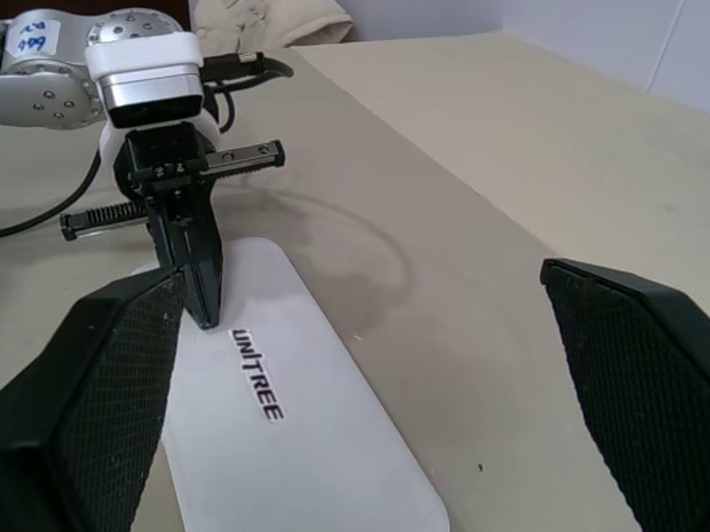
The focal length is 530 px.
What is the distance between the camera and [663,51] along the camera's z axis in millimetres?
668

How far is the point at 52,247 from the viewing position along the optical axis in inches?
13.82

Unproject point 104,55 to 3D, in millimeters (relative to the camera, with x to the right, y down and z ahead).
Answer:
(-114, -96, 228)

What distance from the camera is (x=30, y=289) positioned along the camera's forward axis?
0.322 m

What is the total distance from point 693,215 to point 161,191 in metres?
0.416

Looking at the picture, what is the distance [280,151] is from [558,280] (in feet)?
0.735

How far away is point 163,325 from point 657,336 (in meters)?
0.074

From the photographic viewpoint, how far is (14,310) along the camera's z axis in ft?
1.010

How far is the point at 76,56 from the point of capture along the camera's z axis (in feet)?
0.919

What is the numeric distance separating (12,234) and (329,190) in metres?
0.240

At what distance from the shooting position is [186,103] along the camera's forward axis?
0.807 feet

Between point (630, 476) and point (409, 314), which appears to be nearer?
point (630, 476)

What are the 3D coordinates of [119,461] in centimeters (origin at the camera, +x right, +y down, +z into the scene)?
(-3.1, 2.6, 6.9)

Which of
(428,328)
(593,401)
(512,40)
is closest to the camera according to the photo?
(593,401)

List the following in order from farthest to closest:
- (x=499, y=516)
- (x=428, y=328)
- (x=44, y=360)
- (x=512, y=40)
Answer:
(x=512, y=40) > (x=428, y=328) > (x=499, y=516) > (x=44, y=360)

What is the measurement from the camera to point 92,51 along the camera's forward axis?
22.9 centimetres

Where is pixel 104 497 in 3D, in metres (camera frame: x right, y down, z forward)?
(-0.032, 0.029, 0.065)

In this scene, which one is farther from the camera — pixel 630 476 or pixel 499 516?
pixel 499 516

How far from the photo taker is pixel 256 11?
0.977 m

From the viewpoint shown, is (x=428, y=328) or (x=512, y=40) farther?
(x=512, y=40)

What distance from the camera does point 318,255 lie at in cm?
36.5

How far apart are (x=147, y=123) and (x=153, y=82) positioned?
0.024 meters

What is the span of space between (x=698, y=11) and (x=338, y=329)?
61.7cm
